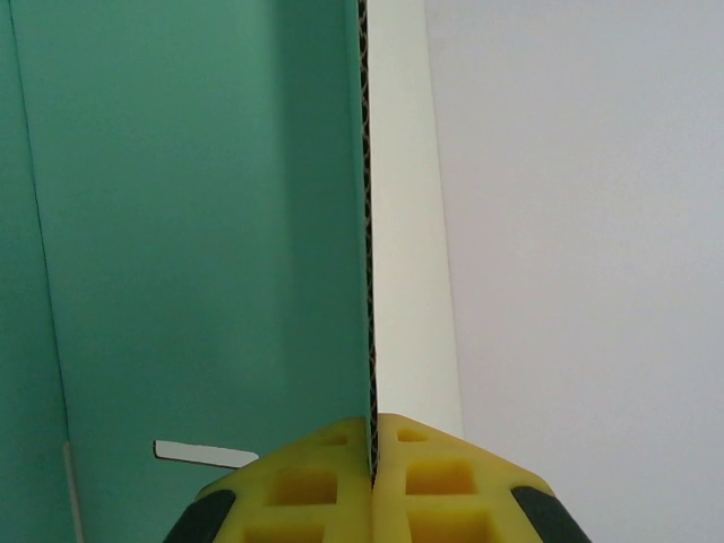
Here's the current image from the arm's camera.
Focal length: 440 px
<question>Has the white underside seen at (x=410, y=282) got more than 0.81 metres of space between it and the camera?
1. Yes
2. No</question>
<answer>2</answer>
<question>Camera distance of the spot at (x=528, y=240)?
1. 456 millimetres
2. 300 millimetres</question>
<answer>1</answer>
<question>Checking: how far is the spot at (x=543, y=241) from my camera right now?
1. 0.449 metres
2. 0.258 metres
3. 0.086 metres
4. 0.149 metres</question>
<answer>1</answer>
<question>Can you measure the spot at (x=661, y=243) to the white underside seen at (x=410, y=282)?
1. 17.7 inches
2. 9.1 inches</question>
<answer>2</answer>
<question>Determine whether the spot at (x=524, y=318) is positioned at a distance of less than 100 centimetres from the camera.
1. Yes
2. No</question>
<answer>1</answer>
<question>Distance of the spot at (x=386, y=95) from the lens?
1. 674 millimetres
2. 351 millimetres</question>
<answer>2</answer>
